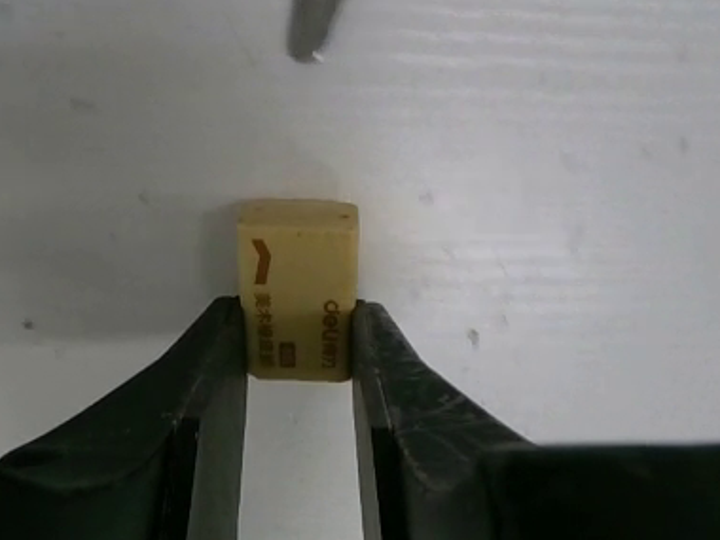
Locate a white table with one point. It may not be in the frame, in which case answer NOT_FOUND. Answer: (669, 148)
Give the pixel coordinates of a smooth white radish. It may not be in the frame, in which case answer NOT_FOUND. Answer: NOT_FOUND
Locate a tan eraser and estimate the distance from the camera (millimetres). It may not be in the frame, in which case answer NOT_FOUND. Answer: (296, 243), 130 mm
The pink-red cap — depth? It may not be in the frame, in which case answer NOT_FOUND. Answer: NOT_FOUND
